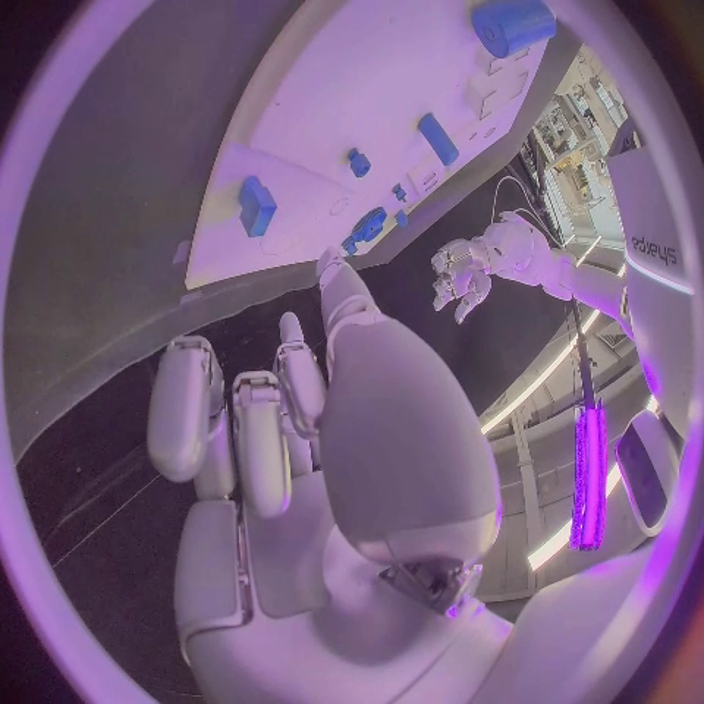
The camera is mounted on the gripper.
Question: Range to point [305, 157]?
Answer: 10.3 cm

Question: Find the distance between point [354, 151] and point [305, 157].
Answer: 4.2 cm

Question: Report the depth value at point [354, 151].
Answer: 12.0 cm

